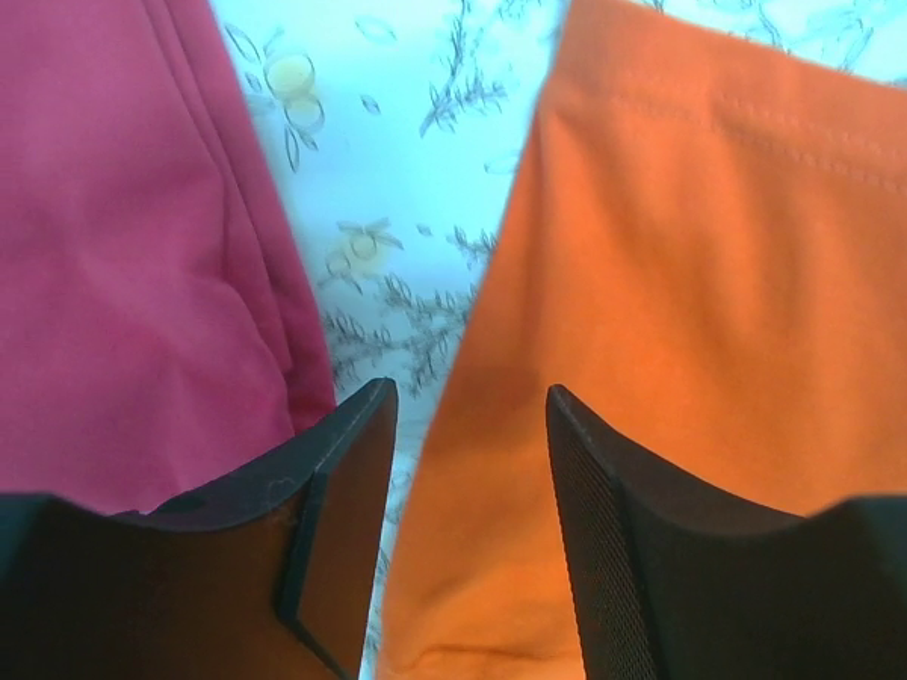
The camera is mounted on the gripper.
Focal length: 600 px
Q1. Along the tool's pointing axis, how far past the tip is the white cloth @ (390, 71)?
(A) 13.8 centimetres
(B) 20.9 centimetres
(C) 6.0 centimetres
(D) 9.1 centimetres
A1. C

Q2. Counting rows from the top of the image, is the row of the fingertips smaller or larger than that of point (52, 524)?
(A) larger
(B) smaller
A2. B

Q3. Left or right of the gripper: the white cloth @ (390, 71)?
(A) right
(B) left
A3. B

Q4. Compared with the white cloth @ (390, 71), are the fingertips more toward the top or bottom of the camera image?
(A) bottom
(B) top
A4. A

